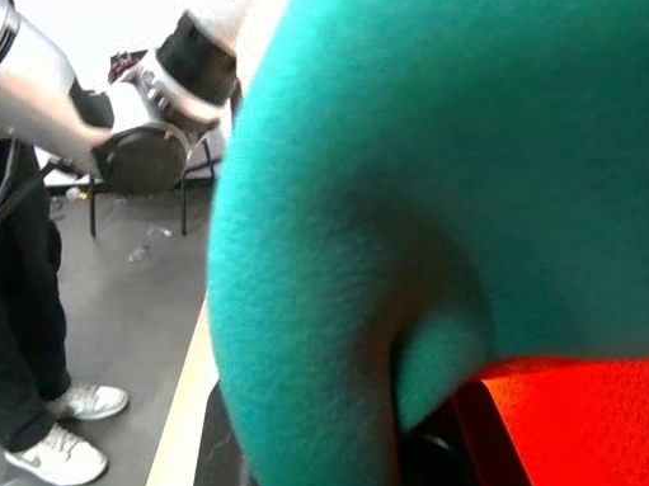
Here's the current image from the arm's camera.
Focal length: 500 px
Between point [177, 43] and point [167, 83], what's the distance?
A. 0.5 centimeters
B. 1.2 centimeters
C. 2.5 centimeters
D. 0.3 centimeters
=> C. 2.5 centimeters
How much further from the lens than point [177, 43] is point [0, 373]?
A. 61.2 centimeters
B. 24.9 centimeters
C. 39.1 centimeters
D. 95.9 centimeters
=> A. 61.2 centimeters
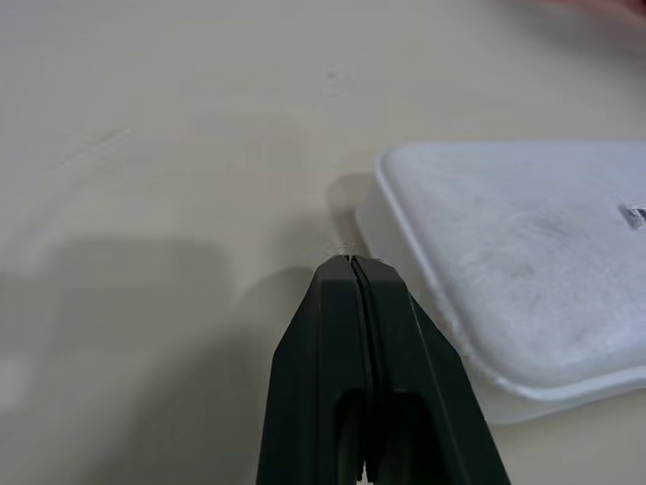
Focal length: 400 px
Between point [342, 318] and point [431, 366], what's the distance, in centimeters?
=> 1.6 centimeters
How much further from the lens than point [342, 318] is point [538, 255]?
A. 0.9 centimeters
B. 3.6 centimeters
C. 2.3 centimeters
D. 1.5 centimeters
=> B. 3.6 centimeters
